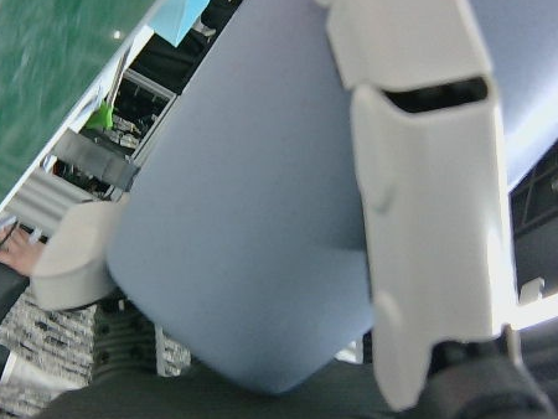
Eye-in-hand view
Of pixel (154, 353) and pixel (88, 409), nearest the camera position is pixel (88, 409).
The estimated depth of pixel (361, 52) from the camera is 7.1 centimetres.
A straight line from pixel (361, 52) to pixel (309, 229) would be 3.2 centimetres long.
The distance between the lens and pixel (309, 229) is 9.3 centimetres.
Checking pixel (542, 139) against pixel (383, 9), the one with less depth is pixel (383, 9).
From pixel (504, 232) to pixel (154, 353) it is 8.6 centimetres.
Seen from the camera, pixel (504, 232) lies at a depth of 7.0 centimetres.
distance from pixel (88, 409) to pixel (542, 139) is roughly 8.4 centimetres
